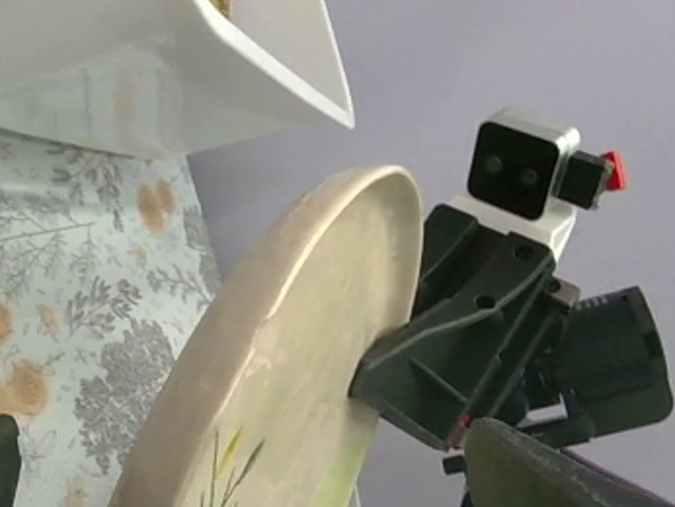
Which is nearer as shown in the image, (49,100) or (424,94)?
(49,100)

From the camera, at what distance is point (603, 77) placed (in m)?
0.68

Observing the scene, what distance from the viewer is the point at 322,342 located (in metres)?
0.22

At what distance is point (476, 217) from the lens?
0.38 m

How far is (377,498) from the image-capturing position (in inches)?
29.53

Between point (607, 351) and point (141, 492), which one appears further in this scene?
point (607, 351)

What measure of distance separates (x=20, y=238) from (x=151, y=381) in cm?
14.9

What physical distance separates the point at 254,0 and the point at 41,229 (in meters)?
0.27

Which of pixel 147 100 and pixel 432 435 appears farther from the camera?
pixel 147 100

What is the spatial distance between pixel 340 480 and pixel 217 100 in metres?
0.23

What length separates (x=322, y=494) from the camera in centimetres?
29.2

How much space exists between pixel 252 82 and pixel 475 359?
174 millimetres

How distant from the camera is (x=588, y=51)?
0.69 meters

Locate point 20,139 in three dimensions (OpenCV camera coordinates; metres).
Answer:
(-0.190, -0.069, 0.451)

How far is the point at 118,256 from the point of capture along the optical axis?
1.725 ft

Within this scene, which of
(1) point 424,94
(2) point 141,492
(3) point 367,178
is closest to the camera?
(2) point 141,492

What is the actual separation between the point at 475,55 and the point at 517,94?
50 millimetres

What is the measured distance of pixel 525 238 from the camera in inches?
13.66

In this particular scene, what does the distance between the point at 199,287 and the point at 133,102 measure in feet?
0.91

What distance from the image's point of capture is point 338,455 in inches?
11.48

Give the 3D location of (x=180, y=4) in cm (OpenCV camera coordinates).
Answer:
(-5.9, -9.2, 29.2)

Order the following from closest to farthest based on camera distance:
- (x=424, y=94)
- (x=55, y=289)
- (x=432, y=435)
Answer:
(x=432, y=435)
(x=55, y=289)
(x=424, y=94)

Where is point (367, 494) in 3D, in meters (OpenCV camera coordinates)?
(0.031, 0.241, 0.752)
